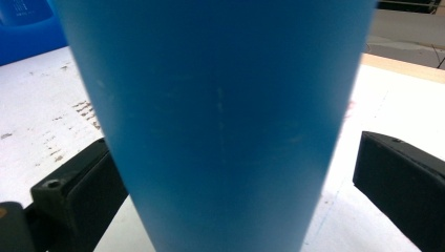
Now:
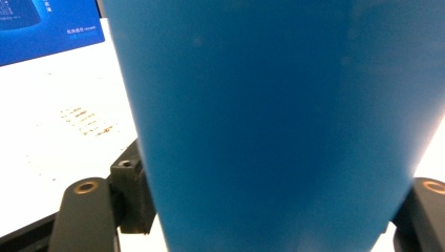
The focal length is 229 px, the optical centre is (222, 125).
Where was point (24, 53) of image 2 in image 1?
[40, 46]
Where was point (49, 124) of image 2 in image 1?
[67, 118]
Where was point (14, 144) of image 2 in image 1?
[38, 137]
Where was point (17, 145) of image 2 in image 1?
[41, 138]
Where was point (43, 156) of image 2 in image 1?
[63, 149]
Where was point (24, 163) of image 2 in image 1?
[48, 154]
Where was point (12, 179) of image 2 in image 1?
[39, 168]
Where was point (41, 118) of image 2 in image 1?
[59, 112]
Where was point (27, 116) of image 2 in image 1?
[47, 110]
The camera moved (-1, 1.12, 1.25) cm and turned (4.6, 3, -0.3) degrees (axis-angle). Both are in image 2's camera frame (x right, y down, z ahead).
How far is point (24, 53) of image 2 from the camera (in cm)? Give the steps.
In image 1: (40, 46)
Lens distortion: small
With the camera's turn undone = (40, 46) rotated by (-4.6, -3, 0.3) degrees = (25, 62)
Shift in y = 62 − 53 = 9 px, too small to triangulate
Estimated depth ≈ 34.1 cm
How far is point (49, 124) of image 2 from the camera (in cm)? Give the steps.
In image 1: (67, 118)
Lens distortion: small
With the camera's turn undone = (67, 118) rotated by (-4.6, -3, 0.3) degrees = (49, 136)
Shift in y = 136 − 124 = 12 px
Pixels from centre = 136 − 125 = 11 px
Depth = (focal length × move down − pixels from centre × move ahead) / shift = (229 × 1.12 − 11 × 1.25) / 12 = (256.48 − 13.75) / 12 = 242.73 / 12 = 20.2 cm
